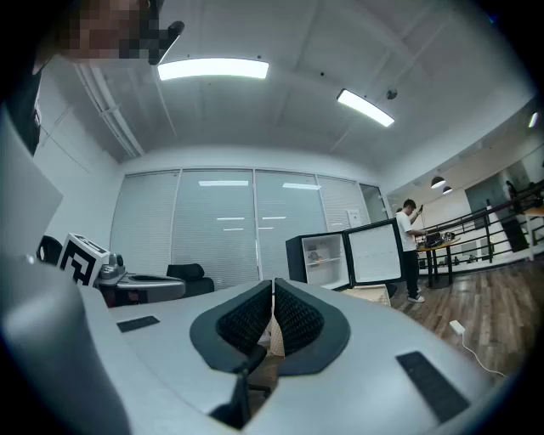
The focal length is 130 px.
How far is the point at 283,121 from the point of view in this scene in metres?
2.317

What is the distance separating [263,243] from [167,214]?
4.336 ft

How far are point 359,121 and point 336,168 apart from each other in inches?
52.99

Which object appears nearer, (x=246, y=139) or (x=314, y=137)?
(x=246, y=139)

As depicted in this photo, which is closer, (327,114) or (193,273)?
(193,273)

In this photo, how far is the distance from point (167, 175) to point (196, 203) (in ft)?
2.305

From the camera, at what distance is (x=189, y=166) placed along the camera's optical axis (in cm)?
164.2

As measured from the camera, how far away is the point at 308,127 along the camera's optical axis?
2448 mm

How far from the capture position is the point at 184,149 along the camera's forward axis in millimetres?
1725

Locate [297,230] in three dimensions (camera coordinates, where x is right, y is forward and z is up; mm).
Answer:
(342, 1775, -188)

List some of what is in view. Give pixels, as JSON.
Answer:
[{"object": "person", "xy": [410, 245]}]

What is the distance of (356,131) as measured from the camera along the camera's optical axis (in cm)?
240.8

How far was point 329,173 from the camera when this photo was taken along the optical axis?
225.7cm

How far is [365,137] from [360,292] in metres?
3.541

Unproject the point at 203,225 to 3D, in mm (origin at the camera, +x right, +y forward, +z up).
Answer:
(-861, 1495, -104)

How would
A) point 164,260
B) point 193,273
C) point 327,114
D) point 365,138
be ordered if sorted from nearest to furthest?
point 193,273 → point 164,260 → point 327,114 → point 365,138

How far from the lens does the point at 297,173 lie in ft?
6.811

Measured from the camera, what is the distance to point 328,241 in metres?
1.167
